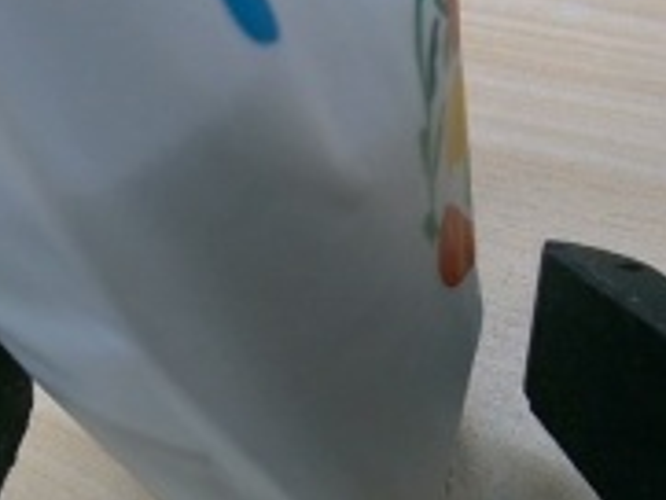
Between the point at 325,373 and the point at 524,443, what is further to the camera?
the point at 524,443

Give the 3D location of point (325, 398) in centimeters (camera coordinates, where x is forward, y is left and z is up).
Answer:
(5.5, 0.1, -1.0)

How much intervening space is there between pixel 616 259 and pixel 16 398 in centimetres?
6.7

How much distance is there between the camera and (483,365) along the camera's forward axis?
130mm

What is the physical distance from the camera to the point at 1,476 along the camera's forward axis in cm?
7.9

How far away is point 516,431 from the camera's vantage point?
0.404 feet

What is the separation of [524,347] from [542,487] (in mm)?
22

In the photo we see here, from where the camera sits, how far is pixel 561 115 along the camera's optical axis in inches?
6.21

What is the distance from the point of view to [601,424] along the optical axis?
87mm

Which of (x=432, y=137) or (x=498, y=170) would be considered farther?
(x=498, y=170)

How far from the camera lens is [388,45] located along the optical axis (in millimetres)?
50

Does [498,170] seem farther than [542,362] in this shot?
Yes

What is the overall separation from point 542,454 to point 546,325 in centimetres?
3.3

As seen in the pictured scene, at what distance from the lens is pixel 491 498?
11.8 centimetres

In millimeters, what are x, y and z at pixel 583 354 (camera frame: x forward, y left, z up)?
(89, -26, -11)

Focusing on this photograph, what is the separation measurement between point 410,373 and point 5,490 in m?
0.094

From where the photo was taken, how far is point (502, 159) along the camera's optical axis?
0.154m
